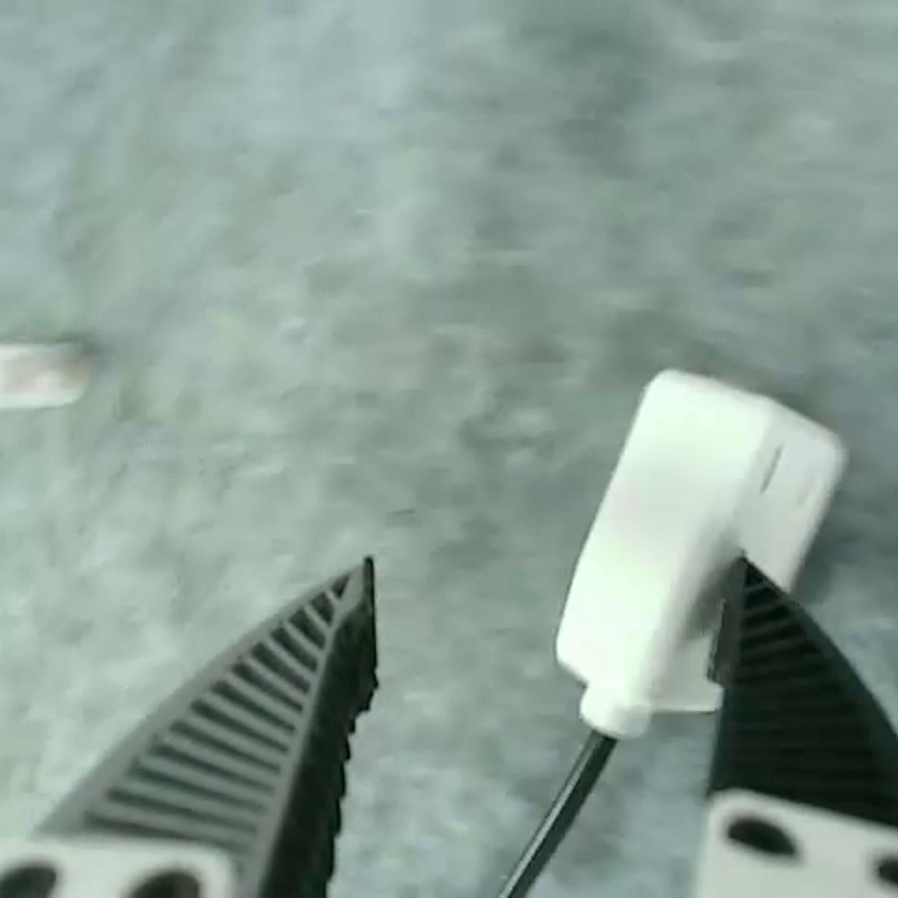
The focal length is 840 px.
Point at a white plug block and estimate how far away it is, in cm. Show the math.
Pixel: (723, 477)
Edges: (622, 736), (757, 395)
Span in the image = sqrt((757 - 622)^2 + (736 - 395)^2) = 367 px
Real span: about 5.6 cm
Distance from the camera = focal length * real span / span in the image = 840 * 5.6 / 367 = 12.8 cm
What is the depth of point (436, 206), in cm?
17.3
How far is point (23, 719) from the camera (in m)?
0.21
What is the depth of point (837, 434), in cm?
14.1
